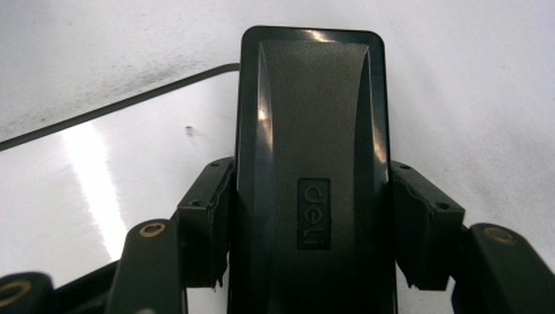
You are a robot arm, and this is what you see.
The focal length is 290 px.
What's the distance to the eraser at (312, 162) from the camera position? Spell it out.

eight centimetres

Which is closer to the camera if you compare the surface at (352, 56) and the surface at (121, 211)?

the surface at (352, 56)

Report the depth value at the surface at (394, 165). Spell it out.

nine centimetres

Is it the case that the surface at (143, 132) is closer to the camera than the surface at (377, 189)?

no

